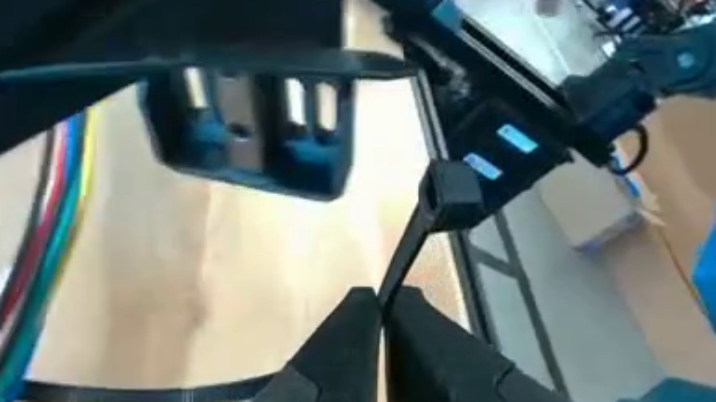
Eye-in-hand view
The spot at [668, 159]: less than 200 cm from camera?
no
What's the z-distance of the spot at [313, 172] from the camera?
15.9 cm
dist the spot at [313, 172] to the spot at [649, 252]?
260.1 cm
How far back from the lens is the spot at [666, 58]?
55.7 cm
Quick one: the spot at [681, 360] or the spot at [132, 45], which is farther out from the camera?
the spot at [681, 360]
